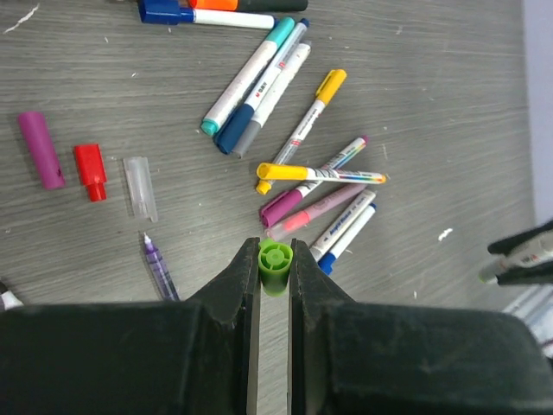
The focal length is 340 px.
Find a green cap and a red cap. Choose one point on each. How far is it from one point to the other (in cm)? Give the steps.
Green cap: at (275, 255), depth ≈ 12.0 cm
Red cap: at (87, 153), depth ≈ 19.6 cm
Difference across the image ≈ 12.0 cm
Depth difference = 19.6 - 12.0 = 7.6 cm
Total distance = sqrt(difference across the image^2 + depth difference^2) = sqrt(12.0^2 + 7.6^2) = 14.2 cm
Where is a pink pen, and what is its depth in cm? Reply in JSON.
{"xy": [304, 216], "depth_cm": 28.7}
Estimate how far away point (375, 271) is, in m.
0.353
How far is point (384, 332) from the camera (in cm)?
3.3
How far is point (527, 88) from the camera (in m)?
0.554
